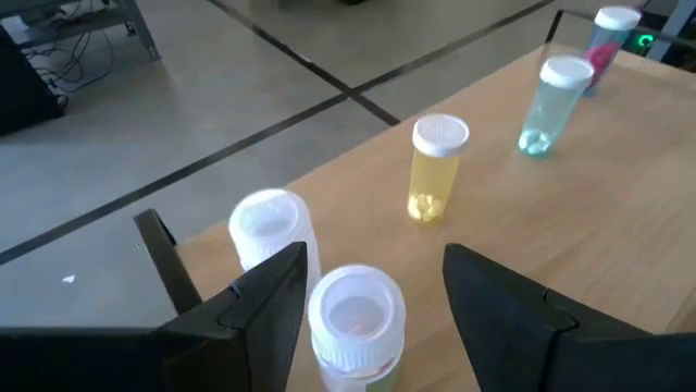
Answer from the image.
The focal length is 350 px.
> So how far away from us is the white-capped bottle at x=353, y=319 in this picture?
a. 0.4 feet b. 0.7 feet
a. 0.4 feet
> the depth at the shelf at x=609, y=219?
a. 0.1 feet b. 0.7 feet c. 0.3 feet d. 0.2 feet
b. 0.7 feet
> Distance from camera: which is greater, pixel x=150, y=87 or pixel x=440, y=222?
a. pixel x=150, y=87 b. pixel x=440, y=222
a. pixel x=150, y=87
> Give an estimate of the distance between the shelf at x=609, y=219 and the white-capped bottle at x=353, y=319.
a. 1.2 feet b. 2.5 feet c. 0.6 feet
c. 0.6 feet
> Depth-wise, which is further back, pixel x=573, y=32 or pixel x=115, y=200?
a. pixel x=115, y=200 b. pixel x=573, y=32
b. pixel x=573, y=32
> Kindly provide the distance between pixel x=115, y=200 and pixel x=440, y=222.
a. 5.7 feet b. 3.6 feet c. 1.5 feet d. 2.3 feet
a. 5.7 feet
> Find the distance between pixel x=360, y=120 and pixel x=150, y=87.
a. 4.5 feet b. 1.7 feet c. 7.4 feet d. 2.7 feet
a. 4.5 feet
